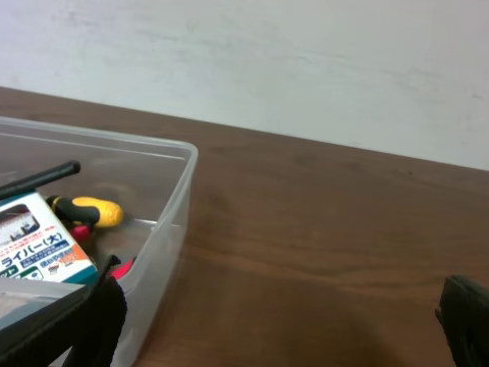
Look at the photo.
### Estimate depth: the box at [136, 167]. [cm] Return JSON.
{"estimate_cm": 33.4}

### My fingers vs the box at [136, 167]: how far apart, left to right, in cm? Return JSON. Count right as positive.
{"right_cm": -14.7}

### Would you say the screwdriver at [93, 212] is less than 60 cm from the gripper's fingertips? Return JSON.
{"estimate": true}

